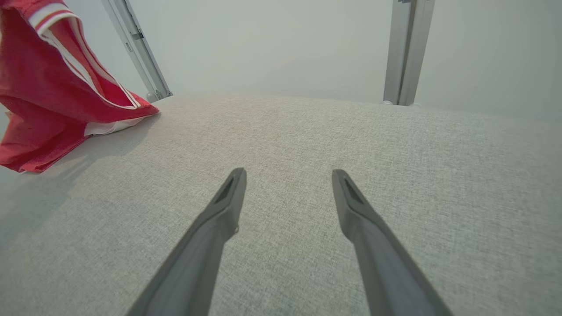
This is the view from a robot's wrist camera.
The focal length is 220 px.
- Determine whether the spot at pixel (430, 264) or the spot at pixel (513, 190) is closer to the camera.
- The spot at pixel (430, 264).
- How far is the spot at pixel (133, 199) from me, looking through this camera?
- 223 mm.
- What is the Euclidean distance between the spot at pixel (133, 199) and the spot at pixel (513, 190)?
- 333 mm.
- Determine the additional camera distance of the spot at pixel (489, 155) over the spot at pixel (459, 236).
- 51 mm.
